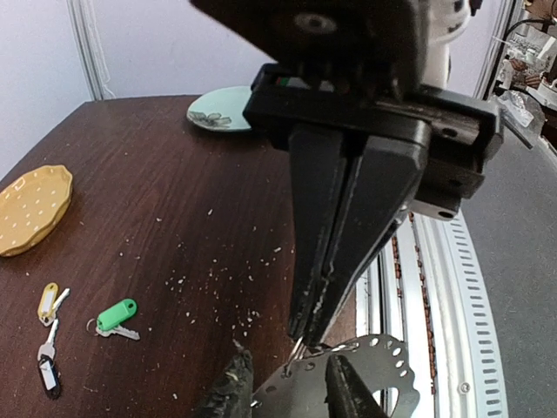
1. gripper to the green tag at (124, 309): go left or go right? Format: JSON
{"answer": "left"}
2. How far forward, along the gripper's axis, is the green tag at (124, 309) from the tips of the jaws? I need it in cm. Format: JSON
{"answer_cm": 13.1}
